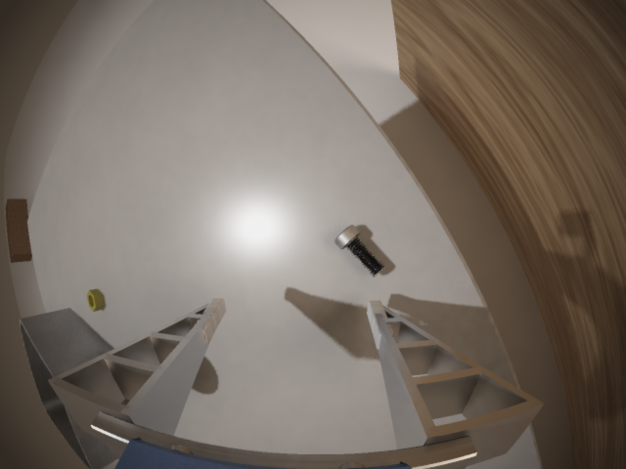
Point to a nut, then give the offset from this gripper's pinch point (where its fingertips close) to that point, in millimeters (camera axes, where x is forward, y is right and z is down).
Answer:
(97, 300), offset (87, -203, 32)

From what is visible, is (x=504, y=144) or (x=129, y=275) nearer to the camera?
(x=129, y=275)

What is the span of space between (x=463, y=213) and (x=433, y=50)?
41.5 centimetres

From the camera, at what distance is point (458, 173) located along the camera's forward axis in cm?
64.3

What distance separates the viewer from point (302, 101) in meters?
0.14

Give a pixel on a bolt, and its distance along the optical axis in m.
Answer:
[358,249], 0.123 m

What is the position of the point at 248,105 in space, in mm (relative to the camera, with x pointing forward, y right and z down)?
(151, -39, -78)

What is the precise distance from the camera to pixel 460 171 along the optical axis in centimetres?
64.1

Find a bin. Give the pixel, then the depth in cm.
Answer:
[60, 355], 16.7 cm

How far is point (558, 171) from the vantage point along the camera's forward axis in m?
0.26

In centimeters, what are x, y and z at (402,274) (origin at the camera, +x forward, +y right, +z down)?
(12.7, 4.3, 1.9)

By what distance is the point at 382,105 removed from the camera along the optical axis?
69.8cm

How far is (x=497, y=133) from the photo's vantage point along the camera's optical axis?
1.251 feet

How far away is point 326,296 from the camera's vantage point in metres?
0.14

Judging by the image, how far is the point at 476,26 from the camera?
0.24 meters

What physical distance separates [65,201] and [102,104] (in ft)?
0.43

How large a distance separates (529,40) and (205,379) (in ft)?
1.42

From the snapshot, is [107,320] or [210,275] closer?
[210,275]

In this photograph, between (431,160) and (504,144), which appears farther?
(431,160)

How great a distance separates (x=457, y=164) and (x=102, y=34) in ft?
8.19
